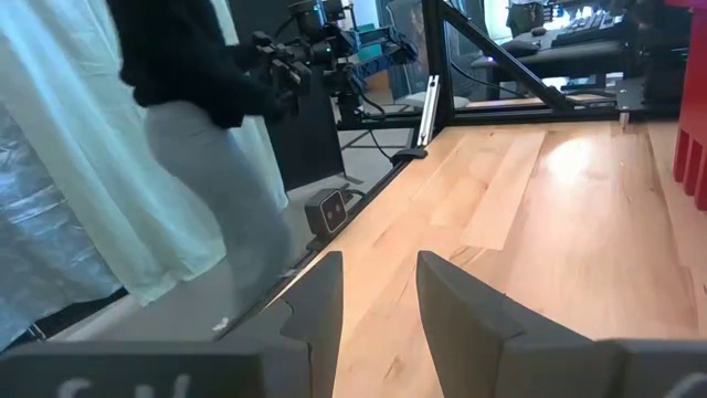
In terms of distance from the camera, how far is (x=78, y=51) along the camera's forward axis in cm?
154.2

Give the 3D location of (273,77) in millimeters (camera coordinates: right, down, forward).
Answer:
(-166, -266, 770)

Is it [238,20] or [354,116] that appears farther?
[238,20]

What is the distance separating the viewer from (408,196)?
1.705 feet

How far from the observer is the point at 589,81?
865 mm

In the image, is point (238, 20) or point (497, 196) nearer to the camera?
point (497, 196)

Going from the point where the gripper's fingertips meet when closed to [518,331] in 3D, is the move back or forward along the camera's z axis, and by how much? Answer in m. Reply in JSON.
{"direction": "back", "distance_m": 0.049}

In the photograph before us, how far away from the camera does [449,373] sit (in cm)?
8.2

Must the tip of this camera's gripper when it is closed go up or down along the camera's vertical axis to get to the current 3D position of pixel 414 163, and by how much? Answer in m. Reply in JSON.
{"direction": "up", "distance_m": 0.086}

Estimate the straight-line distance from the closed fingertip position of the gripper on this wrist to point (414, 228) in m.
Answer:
0.337

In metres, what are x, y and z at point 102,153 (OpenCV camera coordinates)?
(-1.162, -0.227, 1.664)

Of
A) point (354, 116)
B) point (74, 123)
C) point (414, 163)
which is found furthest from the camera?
point (74, 123)

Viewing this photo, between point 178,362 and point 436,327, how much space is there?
6.8 centimetres

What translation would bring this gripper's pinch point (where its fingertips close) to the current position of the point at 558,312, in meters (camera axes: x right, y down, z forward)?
(0.155, 0.070, 0.174)

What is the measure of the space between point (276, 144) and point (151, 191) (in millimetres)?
1077

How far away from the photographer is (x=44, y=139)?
150.6 centimetres

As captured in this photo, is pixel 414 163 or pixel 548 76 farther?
pixel 548 76

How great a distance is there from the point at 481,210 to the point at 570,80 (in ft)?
2.243

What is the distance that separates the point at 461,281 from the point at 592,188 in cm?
44.5

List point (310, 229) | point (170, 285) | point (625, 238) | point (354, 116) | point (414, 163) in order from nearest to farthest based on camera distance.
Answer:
point (625, 238), point (310, 229), point (414, 163), point (354, 116), point (170, 285)

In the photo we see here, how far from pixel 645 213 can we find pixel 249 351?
462 millimetres

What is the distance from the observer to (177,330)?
173.5 centimetres

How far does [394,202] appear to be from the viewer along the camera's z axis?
510mm

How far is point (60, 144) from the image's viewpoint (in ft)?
4.987

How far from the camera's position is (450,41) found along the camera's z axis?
704mm

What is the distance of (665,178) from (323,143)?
254.1 centimetres

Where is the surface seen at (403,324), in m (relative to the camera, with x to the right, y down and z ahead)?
(0.046, 0.105, 0.307)
